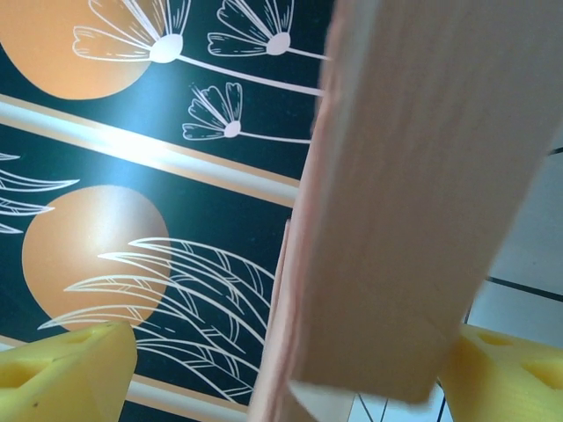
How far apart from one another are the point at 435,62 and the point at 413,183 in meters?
0.023

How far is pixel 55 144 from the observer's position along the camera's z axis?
52.8 centimetres

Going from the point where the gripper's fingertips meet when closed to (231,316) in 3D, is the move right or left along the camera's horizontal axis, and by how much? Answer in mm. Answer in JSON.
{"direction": "left", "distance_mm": 74}

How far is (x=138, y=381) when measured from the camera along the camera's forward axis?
523 mm

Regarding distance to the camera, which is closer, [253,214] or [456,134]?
[456,134]

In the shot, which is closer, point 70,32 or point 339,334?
point 339,334

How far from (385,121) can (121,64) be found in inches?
22.57

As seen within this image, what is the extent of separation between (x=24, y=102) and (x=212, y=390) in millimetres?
527

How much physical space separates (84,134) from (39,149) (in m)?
0.074

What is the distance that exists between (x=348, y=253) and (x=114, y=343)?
0.197 ft

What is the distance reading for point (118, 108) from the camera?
0.529 metres

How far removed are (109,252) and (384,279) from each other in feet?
1.745

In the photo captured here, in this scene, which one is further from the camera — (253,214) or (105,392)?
(253,214)

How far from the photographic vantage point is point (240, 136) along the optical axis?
0.530 metres

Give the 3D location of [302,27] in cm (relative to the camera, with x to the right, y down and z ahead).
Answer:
(3.4, -28.6, 53.3)

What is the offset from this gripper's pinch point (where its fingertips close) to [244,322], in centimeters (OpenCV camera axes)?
(-5.4, 13.1, 43.2)

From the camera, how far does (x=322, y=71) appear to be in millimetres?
532

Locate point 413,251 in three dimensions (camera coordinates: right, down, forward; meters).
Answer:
(0.029, 0.008, 0.075)

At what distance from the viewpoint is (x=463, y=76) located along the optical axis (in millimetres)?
64

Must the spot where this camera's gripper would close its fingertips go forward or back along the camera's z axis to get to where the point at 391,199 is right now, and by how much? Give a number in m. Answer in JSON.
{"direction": "back", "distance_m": 0.022}

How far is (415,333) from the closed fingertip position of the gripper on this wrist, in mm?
34

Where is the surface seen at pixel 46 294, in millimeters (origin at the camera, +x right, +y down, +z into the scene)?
(-354, 124, 522)

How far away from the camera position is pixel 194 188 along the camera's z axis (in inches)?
20.81

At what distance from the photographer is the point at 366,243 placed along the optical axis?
74 mm

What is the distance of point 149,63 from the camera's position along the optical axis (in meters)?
0.531
